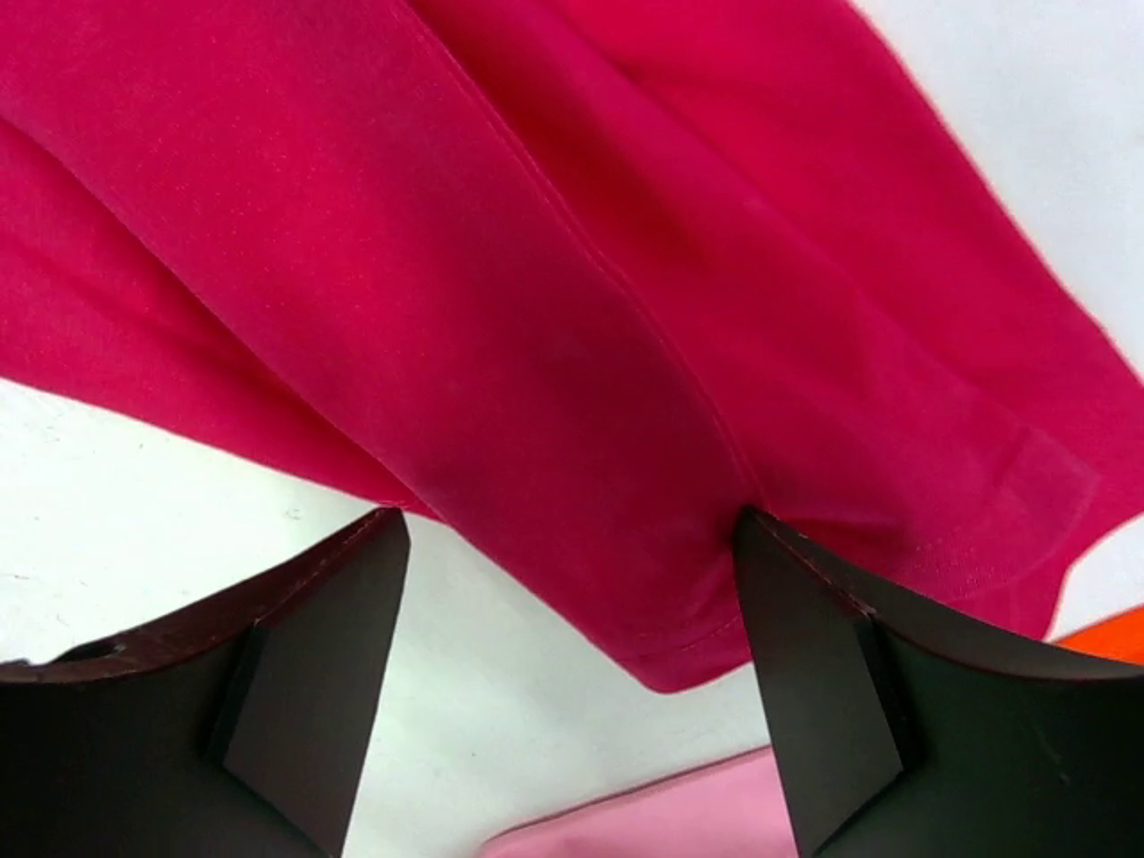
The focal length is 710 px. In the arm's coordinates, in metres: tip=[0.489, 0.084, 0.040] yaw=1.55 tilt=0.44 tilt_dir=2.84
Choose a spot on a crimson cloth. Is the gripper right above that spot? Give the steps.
Crimson cloth: at (565, 277)
Spot straight below the gripper: (563, 510)
Error right in the picture ≈ 0.002 m
Error up in the picture ≈ 0.050 m
Picture right, in the arm's axes = (cos(yaw), sin(yaw)) = (cos(1.55), sin(1.55)) = (0.021, 1.000)
Picture up, in the arm's axes = (-sin(yaw), cos(yaw)) = (-1.000, 0.021)
Move = error right × picture right + error up × picture up = 0.002 × (0.021, 1.000) + 0.050 × (-1.000, 0.021) = (-0.050, 0.003) m
Goal = tip + move = (0.489, 0.084) + (-0.050, 0.003) = (0.439, 0.087) m
Length of the move = √((-0.050)² + 0.003²) = 0.050 m
Lined up (within 0.02 m)? 0.050 ≥ 0.02, so no
